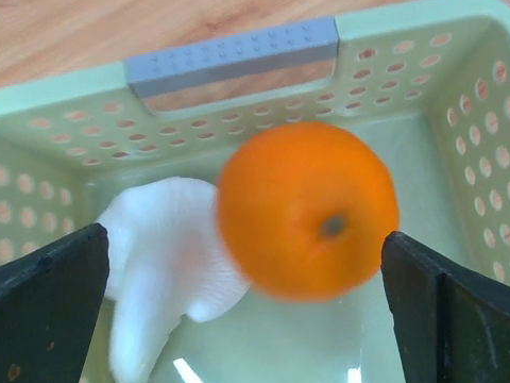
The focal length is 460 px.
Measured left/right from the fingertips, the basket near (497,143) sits 10 cm right.
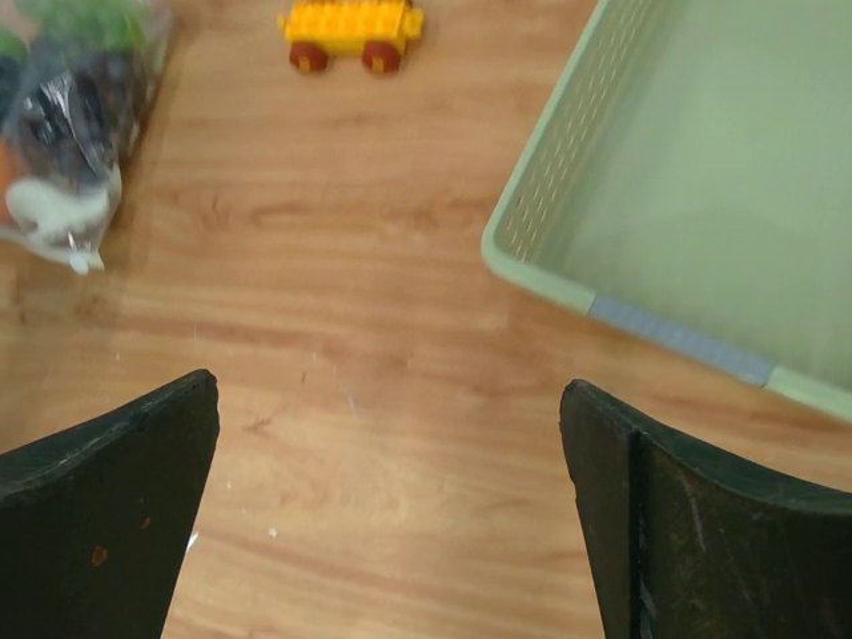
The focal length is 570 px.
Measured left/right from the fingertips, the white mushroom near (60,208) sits 28 cm left.
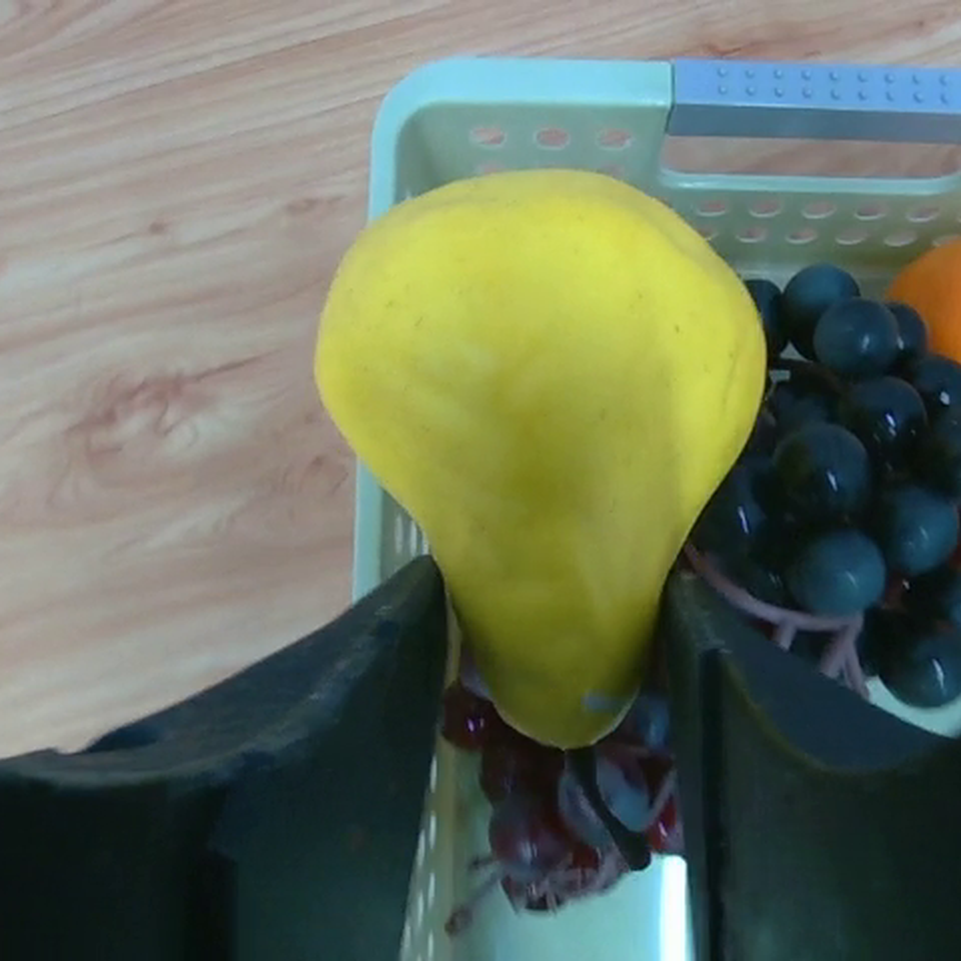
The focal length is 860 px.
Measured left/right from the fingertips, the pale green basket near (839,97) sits 6 cm right.
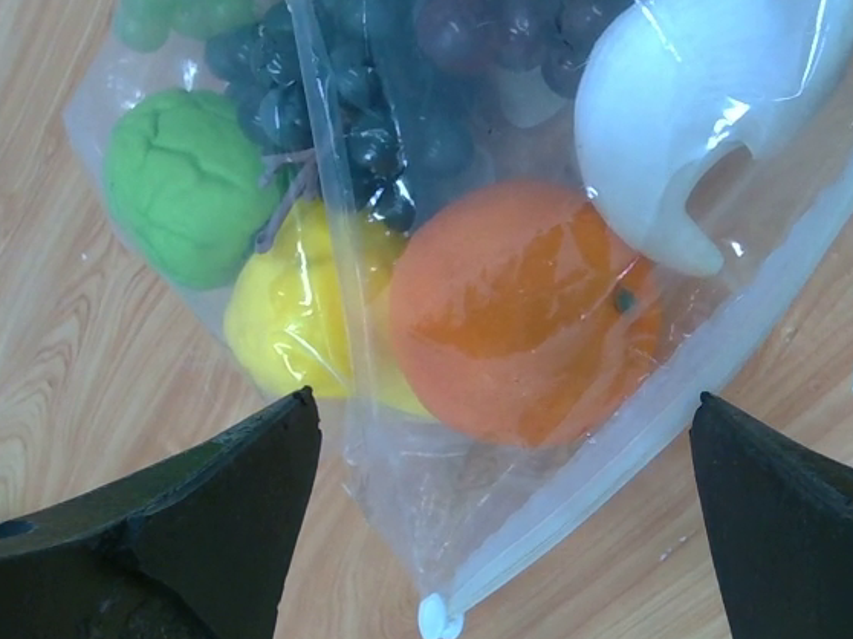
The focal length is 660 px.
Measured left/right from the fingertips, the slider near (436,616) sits 2 cm left.
